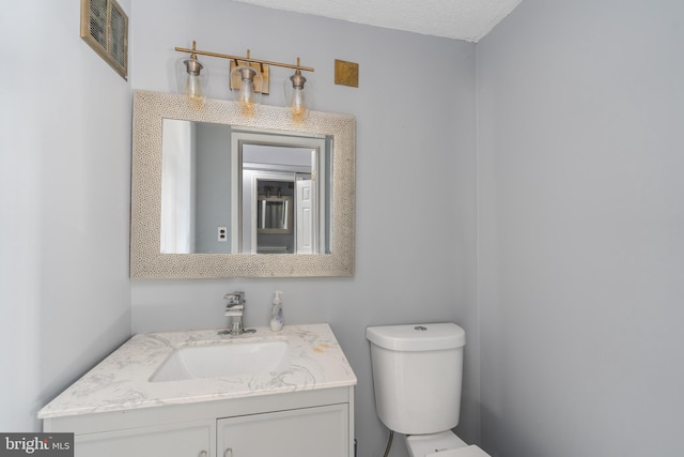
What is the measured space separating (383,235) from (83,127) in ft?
3.94

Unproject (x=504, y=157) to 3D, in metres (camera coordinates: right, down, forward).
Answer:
(0.76, -0.33, 1.45)

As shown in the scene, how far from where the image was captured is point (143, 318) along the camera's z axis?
127 centimetres

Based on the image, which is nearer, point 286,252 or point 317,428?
point 317,428

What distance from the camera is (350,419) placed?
94cm

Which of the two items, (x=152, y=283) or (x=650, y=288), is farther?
(x=152, y=283)

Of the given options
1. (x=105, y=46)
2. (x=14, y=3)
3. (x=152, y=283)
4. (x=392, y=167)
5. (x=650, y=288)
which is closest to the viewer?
(x=14, y=3)

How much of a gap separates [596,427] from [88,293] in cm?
171

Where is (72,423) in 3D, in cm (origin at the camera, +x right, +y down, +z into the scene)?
(-67, 48, 76)

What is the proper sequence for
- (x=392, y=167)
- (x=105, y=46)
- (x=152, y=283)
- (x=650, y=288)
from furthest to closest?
(x=392, y=167), (x=152, y=283), (x=105, y=46), (x=650, y=288)

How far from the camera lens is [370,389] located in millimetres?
1484

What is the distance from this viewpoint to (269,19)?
55.2 inches

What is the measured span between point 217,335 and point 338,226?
2.26 ft

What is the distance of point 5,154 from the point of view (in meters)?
0.70

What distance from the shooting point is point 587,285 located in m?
1.06

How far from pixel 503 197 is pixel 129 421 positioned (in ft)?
5.22

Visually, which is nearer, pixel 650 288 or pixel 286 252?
pixel 650 288

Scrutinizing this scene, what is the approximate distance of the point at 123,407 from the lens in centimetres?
78

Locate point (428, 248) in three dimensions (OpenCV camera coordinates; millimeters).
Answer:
(435, 103, 1568)

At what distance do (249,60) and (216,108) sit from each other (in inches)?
9.8

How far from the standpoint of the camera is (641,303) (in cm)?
90

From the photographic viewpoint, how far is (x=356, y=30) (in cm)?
150

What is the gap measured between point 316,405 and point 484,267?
3.57 ft
